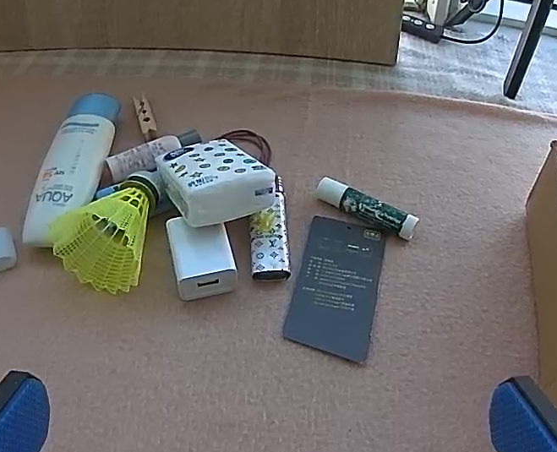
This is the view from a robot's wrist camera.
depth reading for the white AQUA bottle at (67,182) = 33.2 centimeters
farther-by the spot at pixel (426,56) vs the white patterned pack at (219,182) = 19.5 centimeters
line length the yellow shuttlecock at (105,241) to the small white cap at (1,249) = 8.9 centimeters
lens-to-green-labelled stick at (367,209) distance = 33.4 centimeters
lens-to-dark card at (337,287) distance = 30.9 centimeters
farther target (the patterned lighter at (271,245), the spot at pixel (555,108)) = The spot at pixel (555,108)
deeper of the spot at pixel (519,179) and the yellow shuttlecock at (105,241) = The spot at pixel (519,179)
